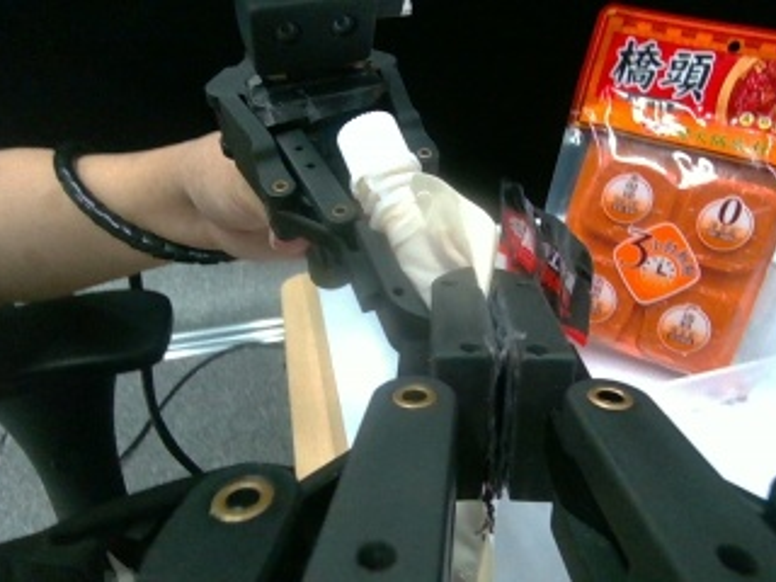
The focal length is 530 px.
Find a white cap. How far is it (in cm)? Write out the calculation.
Pixel: (369, 139)
Edge pixels: (345, 158), (402, 138)
Size in the image = √((402 − 345)² + (158 − 138)²) = 60 px
Physical size ≈ 1.6 cm
Distance = focal length × physical size ÷ size in the image = 530 × 1.6 ÷ 60 = 14.1 cm
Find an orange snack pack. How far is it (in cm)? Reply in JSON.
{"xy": [694, 151], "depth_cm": 37.0}
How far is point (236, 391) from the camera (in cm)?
128.0
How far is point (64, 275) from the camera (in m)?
0.333
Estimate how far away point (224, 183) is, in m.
0.224
